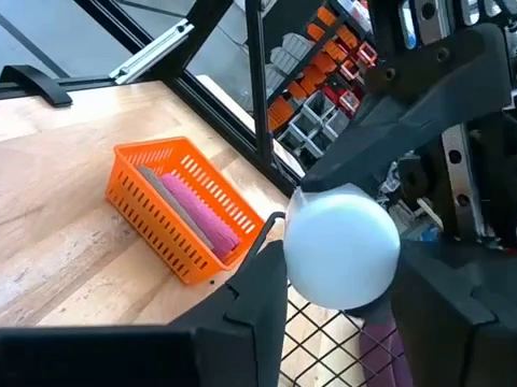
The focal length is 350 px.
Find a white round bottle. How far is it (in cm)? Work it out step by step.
Pixel: (341, 243)
Edge pixels: (337, 189), (346, 309)
Size in the image = √((346 - 337)² + (309 - 189)²) = 120 px
True size ≈ 3.4 cm
Depth = focal length × true size / size in the image = 350 × 3.4 / 120 = 9.9 cm
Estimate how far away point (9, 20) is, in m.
1.728
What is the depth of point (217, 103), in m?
0.637
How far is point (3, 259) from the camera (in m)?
0.236
